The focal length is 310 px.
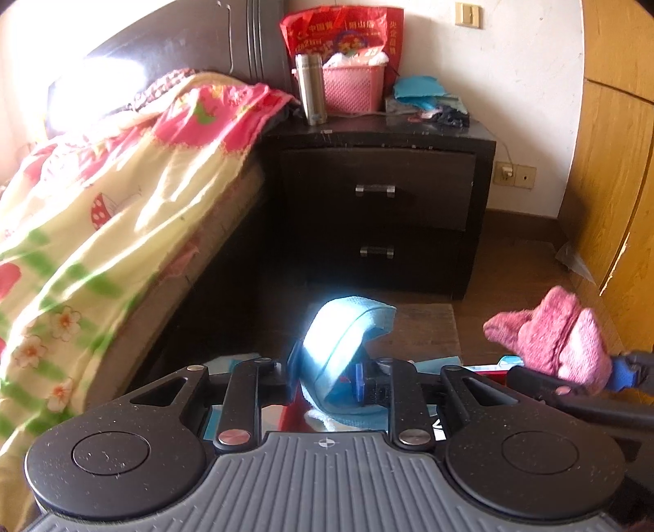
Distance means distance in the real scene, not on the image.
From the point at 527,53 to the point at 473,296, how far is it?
0.84m

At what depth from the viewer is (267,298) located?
83.0 cm

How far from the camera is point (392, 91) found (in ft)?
2.55

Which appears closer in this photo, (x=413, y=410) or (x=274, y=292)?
(x=413, y=410)

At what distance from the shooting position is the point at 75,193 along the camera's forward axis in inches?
18.08

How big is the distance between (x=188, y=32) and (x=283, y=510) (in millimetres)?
1203

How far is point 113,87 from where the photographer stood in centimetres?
87.9

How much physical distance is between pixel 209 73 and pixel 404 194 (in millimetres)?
685

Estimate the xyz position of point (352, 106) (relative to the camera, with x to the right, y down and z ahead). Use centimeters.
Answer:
(7.0, -46.0, 73.3)

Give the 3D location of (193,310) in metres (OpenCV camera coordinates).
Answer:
(-0.236, 0.059, 0.507)

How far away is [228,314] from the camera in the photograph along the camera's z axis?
62.5cm

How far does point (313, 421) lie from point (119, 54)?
1.46m

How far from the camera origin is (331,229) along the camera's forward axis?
796 millimetres

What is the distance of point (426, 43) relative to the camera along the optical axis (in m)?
0.72

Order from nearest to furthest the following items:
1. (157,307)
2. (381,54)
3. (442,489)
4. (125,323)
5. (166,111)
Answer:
(442,489) < (125,323) < (157,307) < (381,54) < (166,111)

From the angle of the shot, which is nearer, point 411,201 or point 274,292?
point 411,201

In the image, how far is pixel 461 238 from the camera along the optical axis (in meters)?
0.72

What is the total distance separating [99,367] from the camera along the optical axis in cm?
28.6

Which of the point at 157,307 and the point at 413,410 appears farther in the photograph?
the point at 157,307

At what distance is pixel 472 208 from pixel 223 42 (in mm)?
903

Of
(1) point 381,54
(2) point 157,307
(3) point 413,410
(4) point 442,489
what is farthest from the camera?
(1) point 381,54

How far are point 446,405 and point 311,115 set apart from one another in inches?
29.70

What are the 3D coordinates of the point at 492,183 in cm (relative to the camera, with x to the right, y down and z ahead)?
(61.2, -34.4, 97.0)
